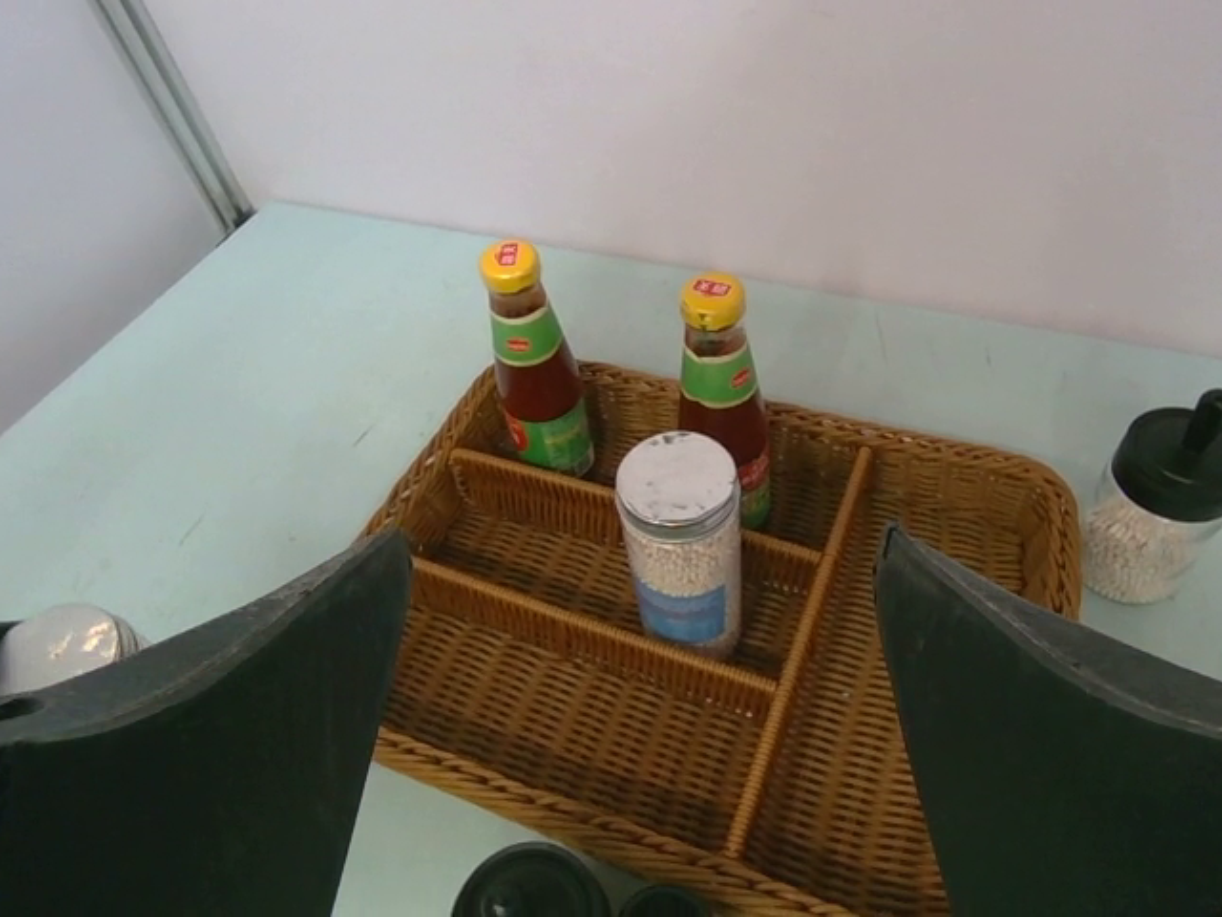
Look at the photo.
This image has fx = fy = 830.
The actual distance between the bottle at (535, 367) and the wicker tray at (715, 772) is close to 250 mm.
The bottle at (535, 367) measures 45 mm across.
The distance between the lens and the wicker tray is 449 mm.
